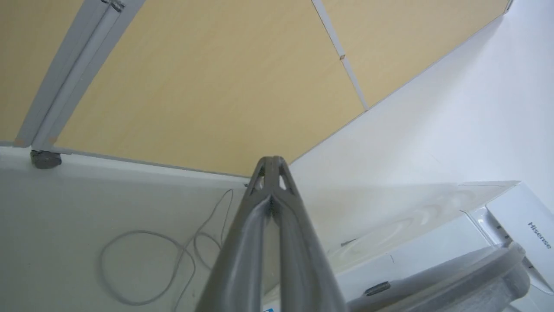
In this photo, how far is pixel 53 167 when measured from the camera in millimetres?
547

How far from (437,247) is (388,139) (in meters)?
0.660

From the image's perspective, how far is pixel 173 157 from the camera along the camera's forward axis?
740 mm

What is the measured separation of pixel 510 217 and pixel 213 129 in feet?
2.772

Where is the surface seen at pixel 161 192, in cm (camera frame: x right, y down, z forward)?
(-42.1, 15.1, 78.3)

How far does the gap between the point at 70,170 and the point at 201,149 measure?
0.367 meters

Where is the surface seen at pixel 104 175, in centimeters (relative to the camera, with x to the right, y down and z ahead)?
(-53.6, 7.5, 65.4)

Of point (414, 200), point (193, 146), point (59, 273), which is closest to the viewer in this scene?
point (59, 273)

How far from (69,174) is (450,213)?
1090 mm

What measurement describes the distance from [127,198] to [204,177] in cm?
34.9

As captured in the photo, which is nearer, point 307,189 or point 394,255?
point 394,255

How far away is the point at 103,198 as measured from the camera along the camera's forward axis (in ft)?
2.019

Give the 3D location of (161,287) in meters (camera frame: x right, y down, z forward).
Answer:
(-0.324, 0.389, 0.592)

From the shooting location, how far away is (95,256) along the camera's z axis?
1.692 feet

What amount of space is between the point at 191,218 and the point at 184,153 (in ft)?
0.855

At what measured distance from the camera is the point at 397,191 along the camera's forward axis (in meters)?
1.030

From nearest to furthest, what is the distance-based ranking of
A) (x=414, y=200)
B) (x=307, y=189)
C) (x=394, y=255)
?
1. (x=394, y=255)
2. (x=414, y=200)
3. (x=307, y=189)

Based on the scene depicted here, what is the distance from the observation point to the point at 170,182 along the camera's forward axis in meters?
0.842

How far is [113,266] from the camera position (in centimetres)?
53.3

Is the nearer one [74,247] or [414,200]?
[74,247]

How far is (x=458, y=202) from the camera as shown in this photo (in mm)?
677

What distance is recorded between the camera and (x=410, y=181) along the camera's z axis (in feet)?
3.324

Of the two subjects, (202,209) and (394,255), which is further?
(202,209)
